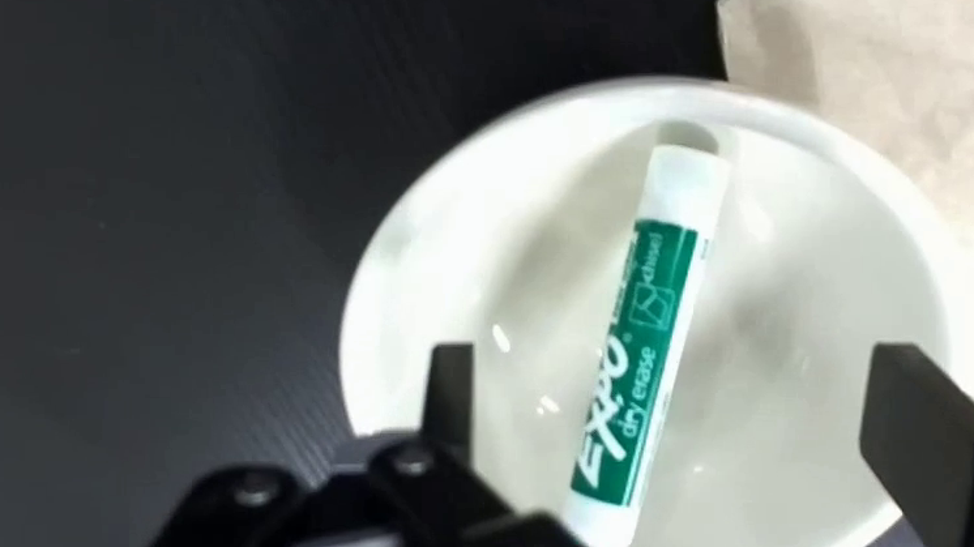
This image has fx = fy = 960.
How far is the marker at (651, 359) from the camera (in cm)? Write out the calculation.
Real span: about 1.5 cm
Edge pixels: (604, 347), (678, 366)
Span in the image = sqrt((678 - 604)^2 + (366 - 347)^2) = 76 px
Depth = focal length * real span / span in the image = 960 * 1.5 / 76 = 18.9 cm
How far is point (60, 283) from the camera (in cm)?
26.6
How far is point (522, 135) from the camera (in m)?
0.173
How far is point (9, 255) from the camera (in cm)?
26.3
